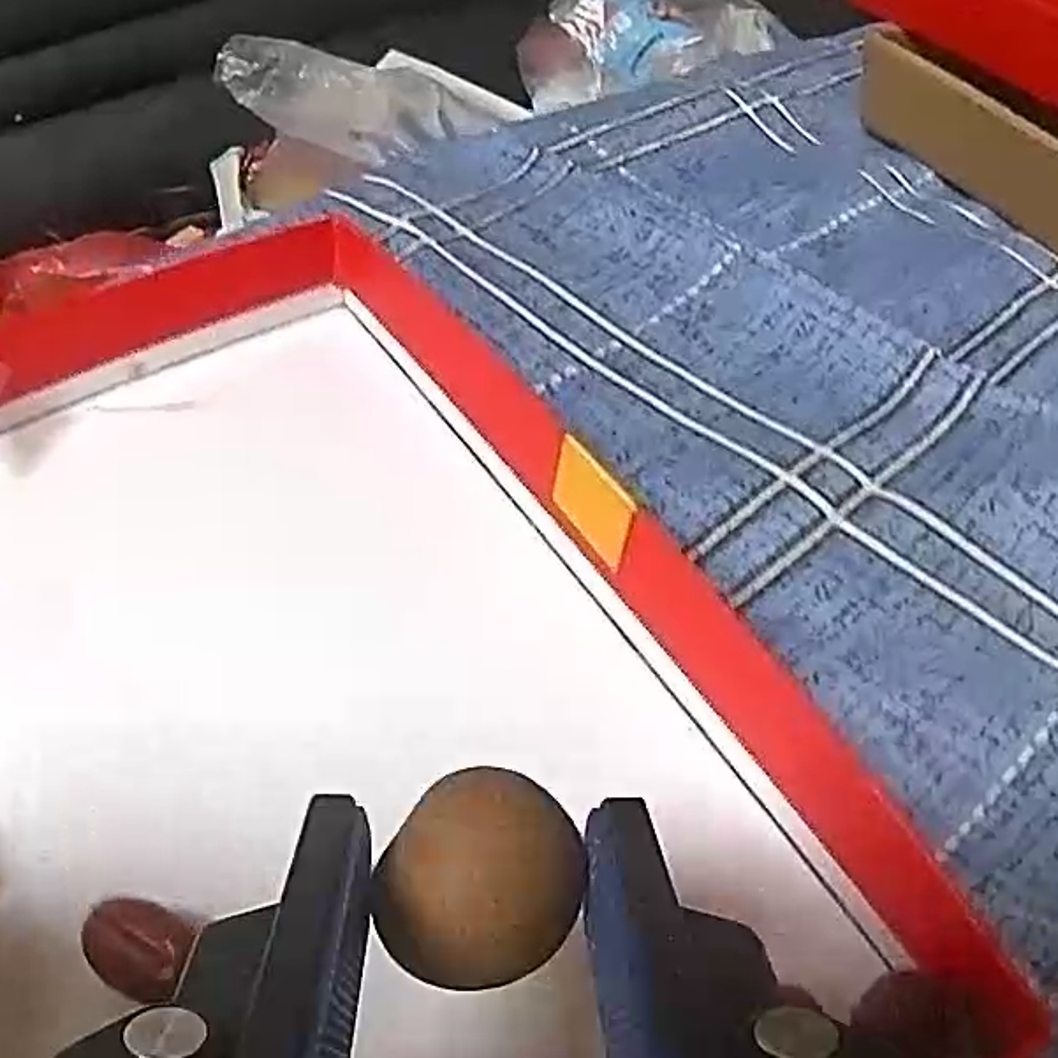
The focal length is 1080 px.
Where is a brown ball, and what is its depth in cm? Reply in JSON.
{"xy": [479, 877], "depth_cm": 10.8}
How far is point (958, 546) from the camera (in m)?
0.236
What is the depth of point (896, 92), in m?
0.352
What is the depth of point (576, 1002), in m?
0.169
